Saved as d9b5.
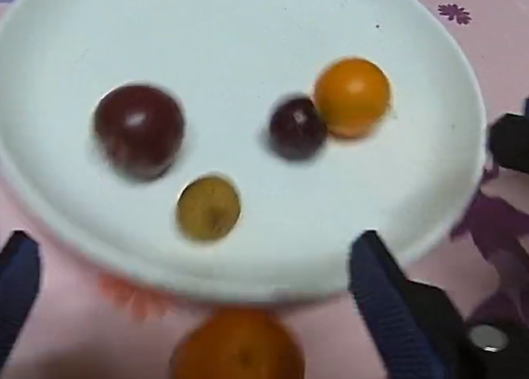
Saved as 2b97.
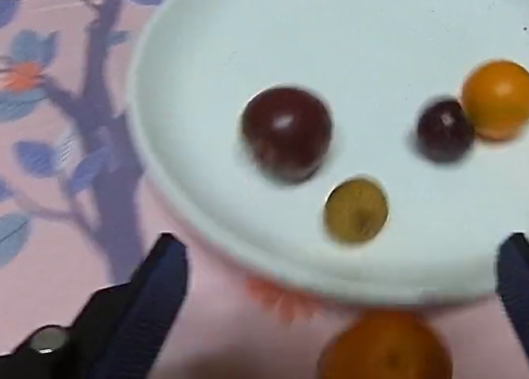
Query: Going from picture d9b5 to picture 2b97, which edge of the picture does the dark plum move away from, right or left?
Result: left
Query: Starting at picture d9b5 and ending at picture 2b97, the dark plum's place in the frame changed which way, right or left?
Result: right
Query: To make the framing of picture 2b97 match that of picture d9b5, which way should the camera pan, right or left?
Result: right
